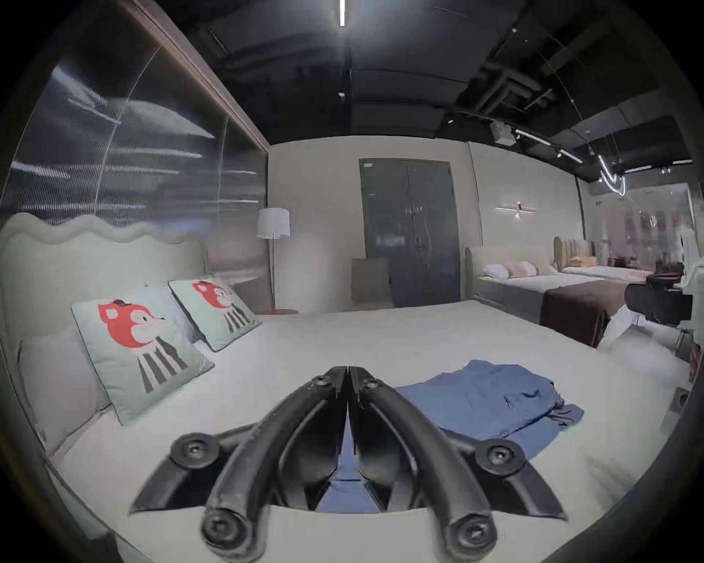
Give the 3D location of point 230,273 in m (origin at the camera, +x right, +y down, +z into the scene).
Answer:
(-1.183, -0.073, 1.791)

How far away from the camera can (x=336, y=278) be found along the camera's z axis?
2.870m

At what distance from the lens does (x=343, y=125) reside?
265.2 centimetres

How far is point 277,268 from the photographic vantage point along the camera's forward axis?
9.185 feet

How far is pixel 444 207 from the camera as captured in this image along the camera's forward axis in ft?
9.302

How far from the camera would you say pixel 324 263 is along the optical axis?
284.2 centimetres

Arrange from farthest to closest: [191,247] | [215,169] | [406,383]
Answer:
[215,169], [191,247], [406,383]

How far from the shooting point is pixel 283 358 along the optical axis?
0.709m

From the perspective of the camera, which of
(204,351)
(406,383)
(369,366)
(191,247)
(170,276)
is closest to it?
(406,383)

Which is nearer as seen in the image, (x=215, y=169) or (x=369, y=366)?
(x=369, y=366)

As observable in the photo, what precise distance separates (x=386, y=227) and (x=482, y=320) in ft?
7.081

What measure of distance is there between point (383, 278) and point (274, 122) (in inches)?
121.70

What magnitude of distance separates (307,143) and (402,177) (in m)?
1.538

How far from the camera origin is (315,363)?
2.182 feet

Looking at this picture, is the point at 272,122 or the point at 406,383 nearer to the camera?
the point at 406,383

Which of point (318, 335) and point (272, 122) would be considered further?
point (272, 122)

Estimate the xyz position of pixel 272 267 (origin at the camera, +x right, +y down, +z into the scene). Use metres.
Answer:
(-1.118, -0.192, 2.757)

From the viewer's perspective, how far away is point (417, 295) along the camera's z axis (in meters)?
2.974

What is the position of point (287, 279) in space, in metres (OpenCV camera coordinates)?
(-0.908, -0.024, 2.821)

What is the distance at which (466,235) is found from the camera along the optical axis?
9.464ft

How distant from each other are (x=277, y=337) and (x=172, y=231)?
3.361 ft

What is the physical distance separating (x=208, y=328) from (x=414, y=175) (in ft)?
10.211

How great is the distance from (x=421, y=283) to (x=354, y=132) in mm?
2497
